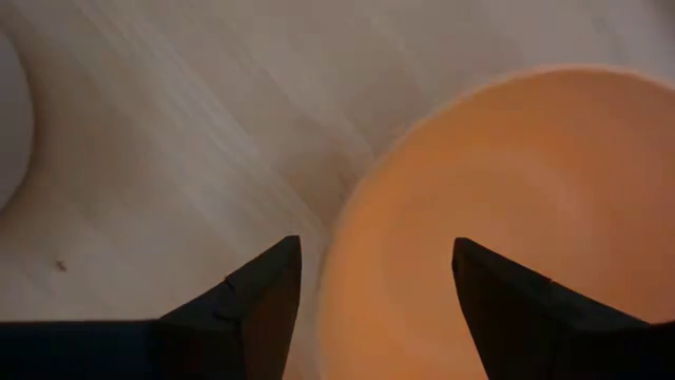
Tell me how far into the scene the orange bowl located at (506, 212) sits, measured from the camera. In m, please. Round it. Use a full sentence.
In camera coordinates, the orange bowl located at (506, 212) has a depth of 0.18 meters.
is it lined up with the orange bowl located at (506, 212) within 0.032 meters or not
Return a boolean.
false
